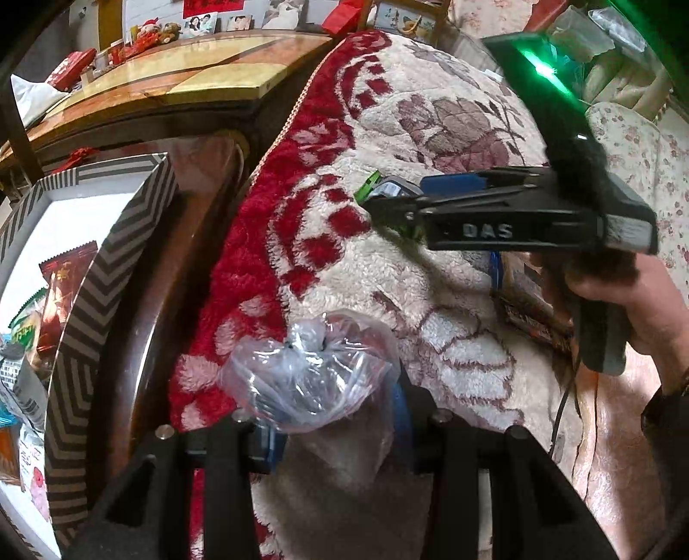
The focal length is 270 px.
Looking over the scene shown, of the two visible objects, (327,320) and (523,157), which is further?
(523,157)

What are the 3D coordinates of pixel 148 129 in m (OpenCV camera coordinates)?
(-0.360, -0.312, 0.320)

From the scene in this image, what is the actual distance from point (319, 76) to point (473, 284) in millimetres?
327

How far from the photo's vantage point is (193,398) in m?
0.12

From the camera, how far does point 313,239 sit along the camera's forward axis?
177 mm

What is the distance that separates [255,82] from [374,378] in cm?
41.8

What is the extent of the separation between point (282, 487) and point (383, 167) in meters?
0.27

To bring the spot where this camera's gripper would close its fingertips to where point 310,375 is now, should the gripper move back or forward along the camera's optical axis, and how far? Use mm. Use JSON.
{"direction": "back", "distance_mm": 43}

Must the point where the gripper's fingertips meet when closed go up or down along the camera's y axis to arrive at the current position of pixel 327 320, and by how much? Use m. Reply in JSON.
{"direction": "up", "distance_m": 0.025}

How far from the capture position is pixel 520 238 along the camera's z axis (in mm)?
89

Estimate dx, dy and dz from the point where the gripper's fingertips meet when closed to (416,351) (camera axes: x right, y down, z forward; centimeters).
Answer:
(4.5, -0.2, 2.1)

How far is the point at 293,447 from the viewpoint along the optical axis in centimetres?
11.5

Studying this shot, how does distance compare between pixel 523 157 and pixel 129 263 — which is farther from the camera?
pixel 523 157

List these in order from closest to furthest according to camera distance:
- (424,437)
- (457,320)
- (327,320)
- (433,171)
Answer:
1. (424,437)
2. (327,320)
3. (457,320)
4. (433,171)

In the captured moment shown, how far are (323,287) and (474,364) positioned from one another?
11.1 centimetres

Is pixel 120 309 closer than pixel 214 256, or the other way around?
pixel 120 309

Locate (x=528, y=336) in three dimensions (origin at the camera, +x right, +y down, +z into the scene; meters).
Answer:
(0.156, 0.033, 0.180)

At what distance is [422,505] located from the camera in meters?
0.11

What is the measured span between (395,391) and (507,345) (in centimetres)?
12.6

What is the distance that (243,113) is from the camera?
0.32 metres

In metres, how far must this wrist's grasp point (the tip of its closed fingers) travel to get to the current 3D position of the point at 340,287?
0.05

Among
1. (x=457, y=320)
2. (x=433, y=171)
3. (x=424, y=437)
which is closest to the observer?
(x=424, y=437)

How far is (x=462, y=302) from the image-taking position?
0.18 m

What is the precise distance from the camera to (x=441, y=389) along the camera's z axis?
0.14 meters

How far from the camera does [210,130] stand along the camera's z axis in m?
0.35

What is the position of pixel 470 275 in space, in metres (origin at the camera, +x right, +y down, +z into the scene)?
(0.102, -0.017, 0.191)

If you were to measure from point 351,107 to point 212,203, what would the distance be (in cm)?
22.3
